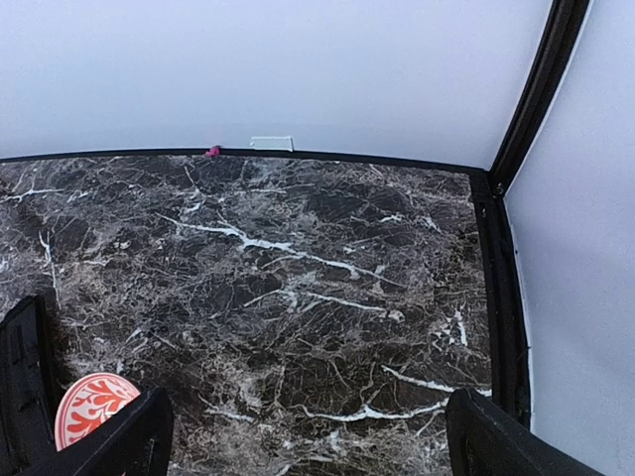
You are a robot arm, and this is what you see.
Depth comparison of pixel (441, 218) and the bowl at (90, 407): the farther is pixel (441, 218).
The depth of pixel (361, 384) is 300 mm.
In this photo, of pixel (388, 330) and pixel (164, 54), the more distant one is pixel (164, 54).
The distance from the bowl at (90, 407) to pixel (388, 330) is 302 mm.
